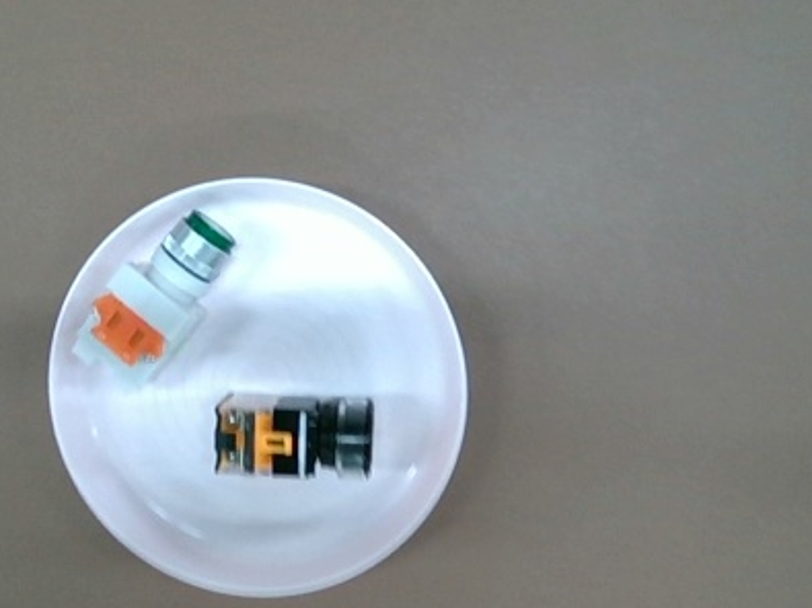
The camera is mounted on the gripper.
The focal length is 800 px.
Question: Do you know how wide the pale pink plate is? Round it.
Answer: 18 centimeters

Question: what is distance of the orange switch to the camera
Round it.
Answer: 33 centimeters

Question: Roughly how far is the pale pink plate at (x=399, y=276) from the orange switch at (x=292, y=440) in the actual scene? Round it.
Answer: 8 centimeters

